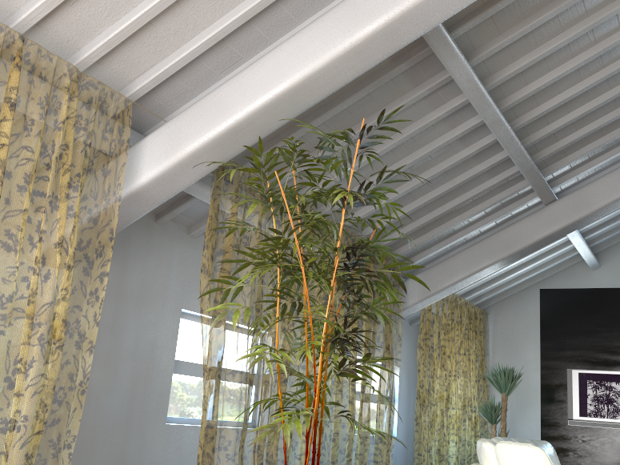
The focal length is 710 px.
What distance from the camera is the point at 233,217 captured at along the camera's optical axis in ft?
47.7

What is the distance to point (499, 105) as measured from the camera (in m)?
5.92

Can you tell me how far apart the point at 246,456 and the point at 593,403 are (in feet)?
13.6

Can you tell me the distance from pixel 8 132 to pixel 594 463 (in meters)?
13.1

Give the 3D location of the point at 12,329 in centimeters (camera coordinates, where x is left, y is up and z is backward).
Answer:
(353, -115, -849)

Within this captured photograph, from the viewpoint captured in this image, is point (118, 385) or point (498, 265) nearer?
point (118, 385)

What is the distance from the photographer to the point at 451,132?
239 inches

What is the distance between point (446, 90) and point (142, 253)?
8.90 feet

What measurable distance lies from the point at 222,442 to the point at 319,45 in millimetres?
5780

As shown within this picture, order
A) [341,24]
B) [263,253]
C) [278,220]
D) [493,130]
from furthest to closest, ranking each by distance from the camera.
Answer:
[278,220] → [493,130] → [341,24] → [263,253]

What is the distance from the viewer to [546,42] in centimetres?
539

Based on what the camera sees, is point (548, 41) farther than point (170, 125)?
Yes

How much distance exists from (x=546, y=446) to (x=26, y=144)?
7.21m

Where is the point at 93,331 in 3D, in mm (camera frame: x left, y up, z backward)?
(2490, -1137, -8220)

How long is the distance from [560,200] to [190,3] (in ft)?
16.0

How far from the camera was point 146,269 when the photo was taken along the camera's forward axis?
562 cm

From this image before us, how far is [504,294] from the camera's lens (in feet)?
35.0

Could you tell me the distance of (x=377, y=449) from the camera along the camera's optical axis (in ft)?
47.6

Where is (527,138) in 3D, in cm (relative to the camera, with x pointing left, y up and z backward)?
(-205, 89, -663)

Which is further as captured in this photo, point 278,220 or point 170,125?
point 278,220

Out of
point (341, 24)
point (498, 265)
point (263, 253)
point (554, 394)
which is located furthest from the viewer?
point (554, 394)

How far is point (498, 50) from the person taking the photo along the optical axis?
5.18 meters

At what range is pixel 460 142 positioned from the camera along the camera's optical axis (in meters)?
6.31
